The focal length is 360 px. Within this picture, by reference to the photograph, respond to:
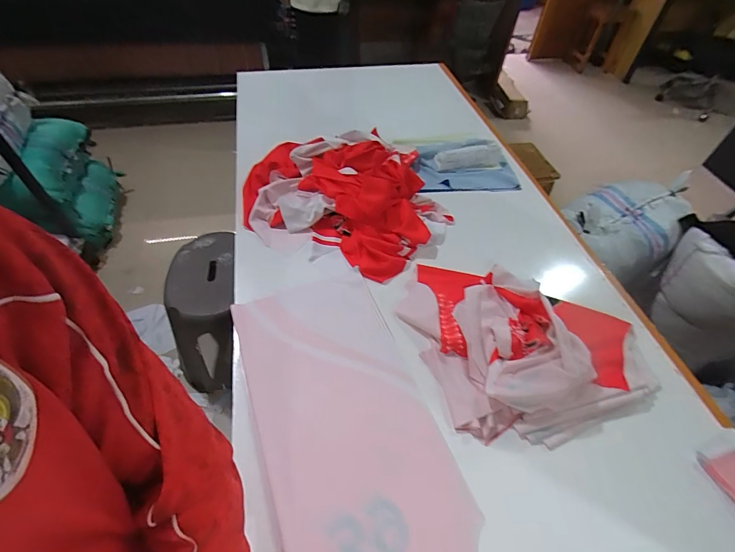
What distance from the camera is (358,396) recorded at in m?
0.611

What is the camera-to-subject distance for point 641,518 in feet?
1.721

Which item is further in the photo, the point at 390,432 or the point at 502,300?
the point at 502,300

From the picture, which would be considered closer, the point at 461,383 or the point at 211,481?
the point at 211,481

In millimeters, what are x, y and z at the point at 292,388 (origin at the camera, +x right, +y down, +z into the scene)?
(-130, 196, 637)

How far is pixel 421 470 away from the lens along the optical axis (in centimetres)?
53.6

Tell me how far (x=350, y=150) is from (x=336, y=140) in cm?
9.8

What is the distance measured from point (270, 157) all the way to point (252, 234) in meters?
0.218

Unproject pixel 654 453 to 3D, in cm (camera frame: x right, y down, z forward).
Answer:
(44.1, 27.3, 56.1)

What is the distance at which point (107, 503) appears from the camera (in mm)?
259

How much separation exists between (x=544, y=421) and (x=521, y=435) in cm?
4.3

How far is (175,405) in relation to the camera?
31.5 cm

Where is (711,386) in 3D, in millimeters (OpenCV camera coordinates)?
(1128, 361, 1197)

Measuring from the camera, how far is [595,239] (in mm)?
1081

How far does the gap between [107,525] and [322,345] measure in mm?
436

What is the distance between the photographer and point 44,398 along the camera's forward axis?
208 mm

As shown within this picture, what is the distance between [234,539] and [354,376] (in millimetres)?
319

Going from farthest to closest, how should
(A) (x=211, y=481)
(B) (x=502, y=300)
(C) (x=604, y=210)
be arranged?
(C) (x=604, y=210), (B) (x=502, y=300), (A) (x=211, y=481)

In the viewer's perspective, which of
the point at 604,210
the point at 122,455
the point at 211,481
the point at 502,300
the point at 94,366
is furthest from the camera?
the point at 604,210

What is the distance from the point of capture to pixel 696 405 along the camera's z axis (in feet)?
2.006

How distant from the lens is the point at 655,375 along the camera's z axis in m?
0.634

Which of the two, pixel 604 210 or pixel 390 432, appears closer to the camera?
pixel 390 432

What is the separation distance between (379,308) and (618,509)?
478 mm
